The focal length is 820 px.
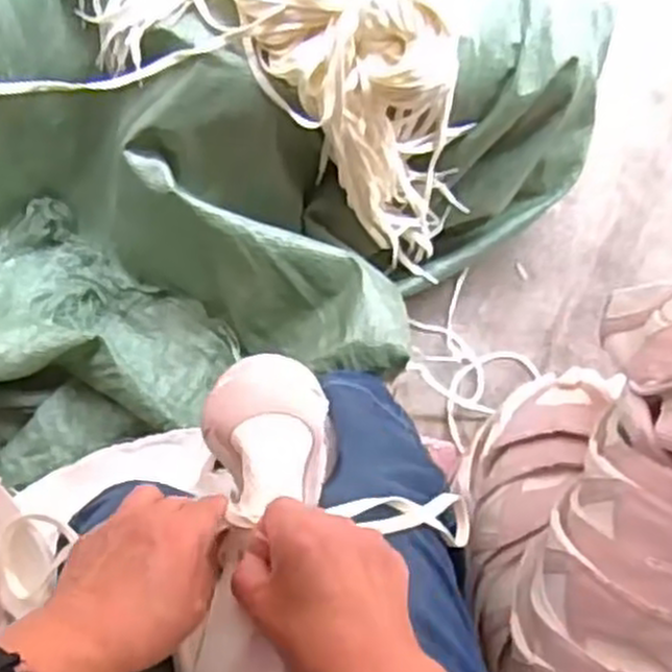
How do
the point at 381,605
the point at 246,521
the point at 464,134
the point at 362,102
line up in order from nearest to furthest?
the point at 381,605, the point at 246,521, the point at 362,102, the point at 464,134

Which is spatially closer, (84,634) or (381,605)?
(84,634)

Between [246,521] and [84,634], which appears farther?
[246,521]

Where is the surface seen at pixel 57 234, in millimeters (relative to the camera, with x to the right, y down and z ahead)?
(-321, -114, 942)

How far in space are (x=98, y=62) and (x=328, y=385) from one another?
40.6 centimetres

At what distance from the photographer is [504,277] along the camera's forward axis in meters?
1.073

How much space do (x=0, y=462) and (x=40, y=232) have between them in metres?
0.271

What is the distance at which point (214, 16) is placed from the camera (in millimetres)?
791

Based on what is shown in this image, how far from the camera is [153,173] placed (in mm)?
823

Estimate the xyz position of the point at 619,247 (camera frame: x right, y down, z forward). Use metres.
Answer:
(0.351, -0.102, 1.113)

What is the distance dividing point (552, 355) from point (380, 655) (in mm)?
728

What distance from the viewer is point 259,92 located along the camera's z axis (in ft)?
2.596

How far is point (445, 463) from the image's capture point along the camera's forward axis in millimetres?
934

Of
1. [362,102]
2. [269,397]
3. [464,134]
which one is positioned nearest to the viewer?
[269,397]

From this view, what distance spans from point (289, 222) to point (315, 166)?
6.2 centimetres

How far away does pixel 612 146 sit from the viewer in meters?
1.203

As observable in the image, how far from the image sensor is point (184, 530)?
0.369 meters

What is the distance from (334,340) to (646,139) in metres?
0.618

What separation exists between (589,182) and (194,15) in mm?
602

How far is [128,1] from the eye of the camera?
31.90 inches

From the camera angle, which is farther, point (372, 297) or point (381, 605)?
point (372, 297)

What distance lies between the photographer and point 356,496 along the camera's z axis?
19.19 inches

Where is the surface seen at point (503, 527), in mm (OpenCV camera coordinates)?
(142, 167, 706)
